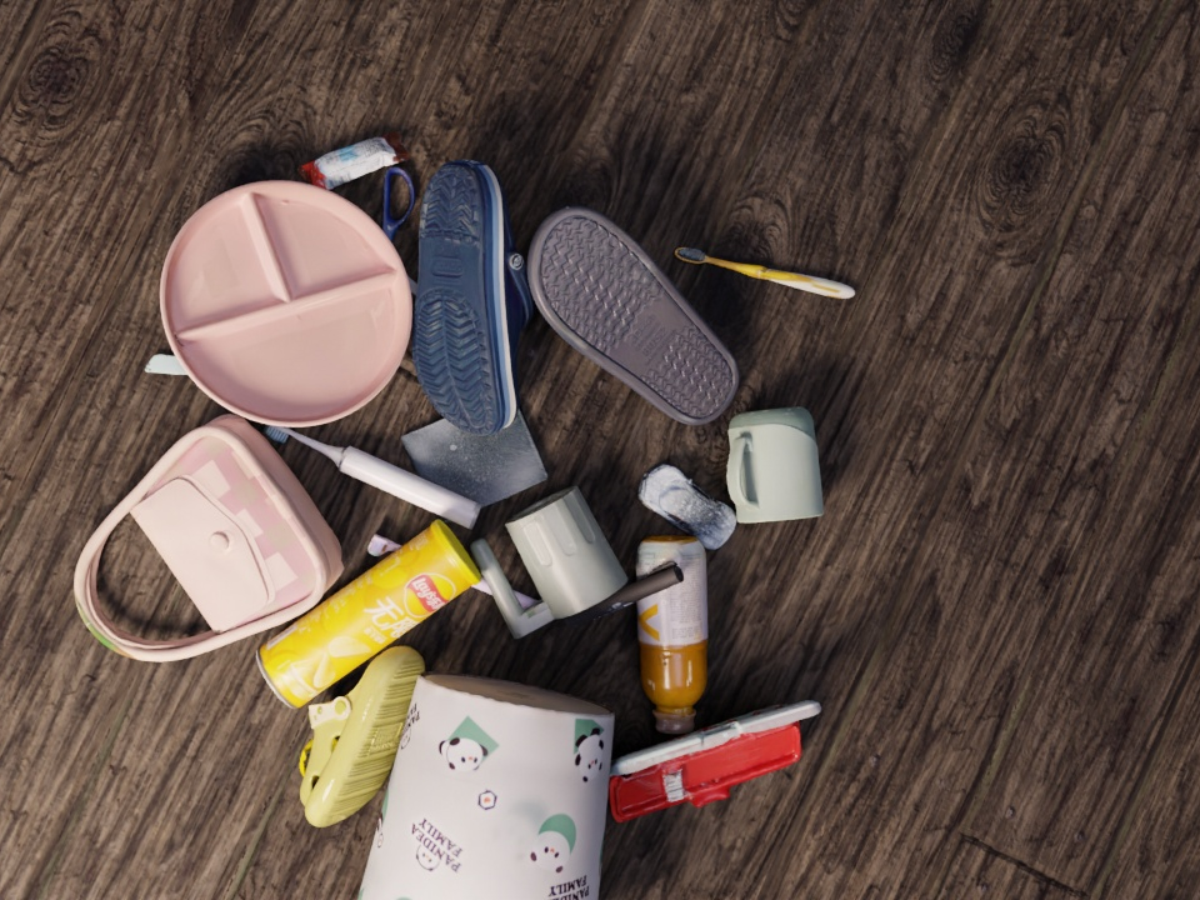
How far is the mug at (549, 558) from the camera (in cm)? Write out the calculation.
Opposite edges: (492, 596), (605, 535)
Real size parallel to the image plane ≈ 12.2 cm
Size in pixels = √((605 - 492)² + (596 - 535)²) = 128 px
Focal length ≈ 1150 px
Depth = focal length × real size / size in pixels = 1150 × 12.2 / 128 = 109.6 cm
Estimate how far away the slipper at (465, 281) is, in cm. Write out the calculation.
Opposite edges: (484, 163), (466, 432)
Real size parallel to the image plane ≈ 25.4 cm
Size in pixels = √((484 - 466)² + (432 - 163)²) = 270 px
Depth = focal length × real size / size in pixels = 1150 × 25.4 / 270 = 108.2 cm
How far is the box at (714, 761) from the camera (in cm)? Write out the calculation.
Opposite edges: (608, 785), (818, 714)
Real size parallel to the image plane ≈ 21.2 cm
Size in pixels = √((818 - 608)² + (785 - 714)²) = 222 px
Depth = focal length × real size / size in pixels = 1150 × 21.2 / 222 = 109.8 cm
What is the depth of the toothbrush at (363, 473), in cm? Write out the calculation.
Opposite edges: (271, 426), (478, 518)
Real size parallel to the image plane ≈ 21.5 cm
Size in pixels = √((478 - 271)² + (518 - 426)²) = 227 px
Depth = focal length × real size / size in pixels = 1150 × 21.5 / 227 = 108.9 cm
